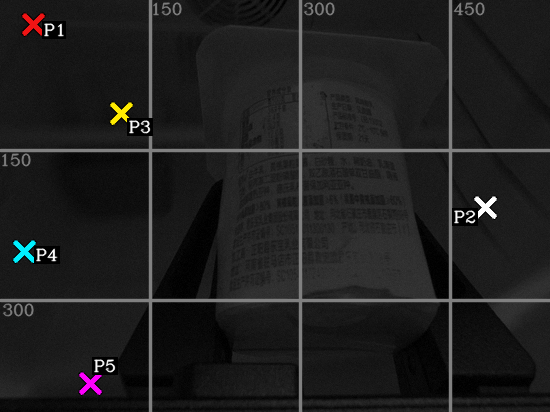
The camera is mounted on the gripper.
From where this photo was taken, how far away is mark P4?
About 25.2 centimetres from the camera.
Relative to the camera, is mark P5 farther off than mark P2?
yes
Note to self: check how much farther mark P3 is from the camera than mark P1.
4.9 centimetres farther.
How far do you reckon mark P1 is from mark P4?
Best guess: 15.7 centimetres.
